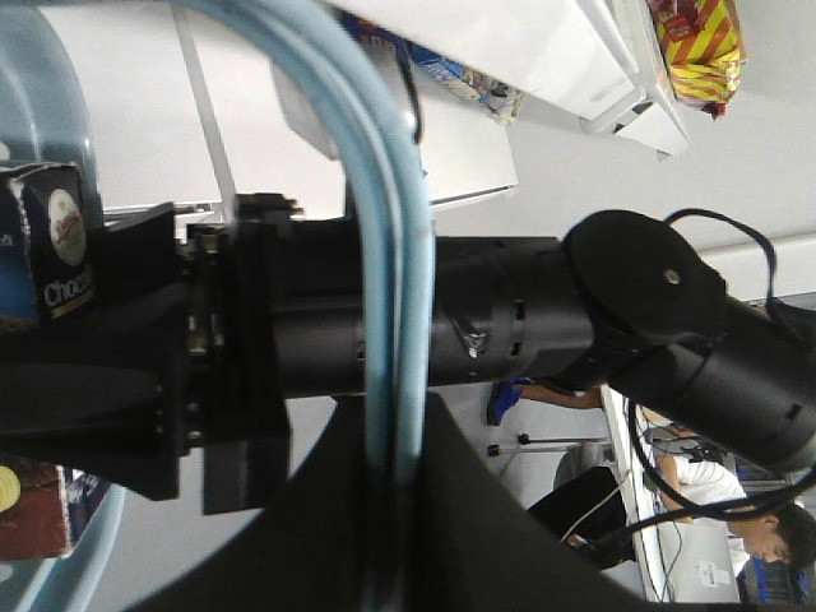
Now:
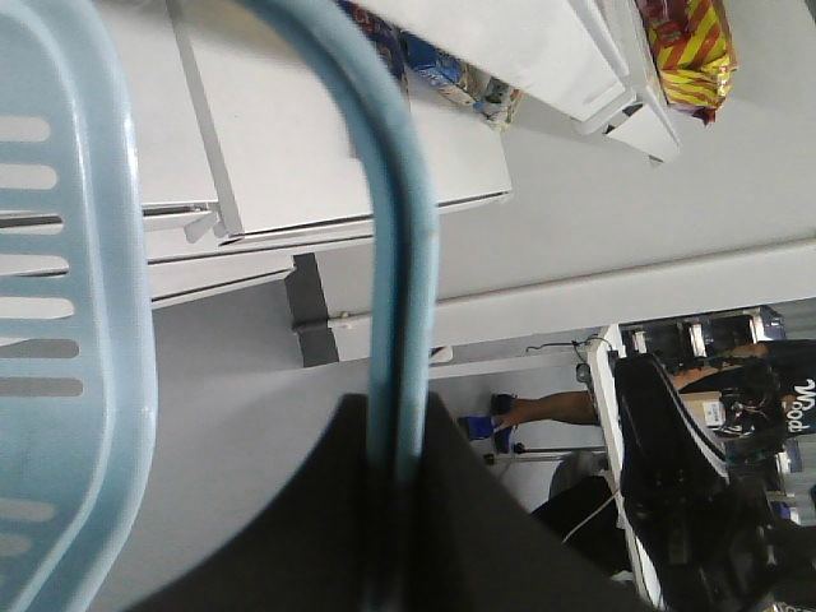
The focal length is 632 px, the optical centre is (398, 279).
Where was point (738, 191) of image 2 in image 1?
[747, 184]
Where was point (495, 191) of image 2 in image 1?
[500, 186]
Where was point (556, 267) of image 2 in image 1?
hidden
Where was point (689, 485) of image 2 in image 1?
moved
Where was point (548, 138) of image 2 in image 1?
[555, 130]
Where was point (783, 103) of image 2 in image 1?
[793, 95]
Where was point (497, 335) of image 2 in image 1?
hidden
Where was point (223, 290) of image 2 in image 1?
hidden
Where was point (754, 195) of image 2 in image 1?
[762, 188]
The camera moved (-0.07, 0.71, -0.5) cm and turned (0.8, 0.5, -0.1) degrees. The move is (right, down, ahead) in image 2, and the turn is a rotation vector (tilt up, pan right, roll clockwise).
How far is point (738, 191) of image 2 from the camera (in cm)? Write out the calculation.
Match in image 1: (747, 184)
Lens distortion: small
Corrected for the turn = (747, 184) rotated by (-0.8, -0.5, 0.1) degrees = (739, 194)
Shift in y = 194 - 191 = 3 px, too small to triangulate
Depth by eye ~ 121.1 cm
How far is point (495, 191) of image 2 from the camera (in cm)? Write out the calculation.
Match in image 1: (500, 186)
Lens distortion: small
Corrected for the turn = (500, 186) rotated by (-0.8, -0.5, 0.1) degrees = (494, 195)
Shift in y = 195 - 191 = 4 px, too small to triangulate
Depth by eye ~ 115.1 cm
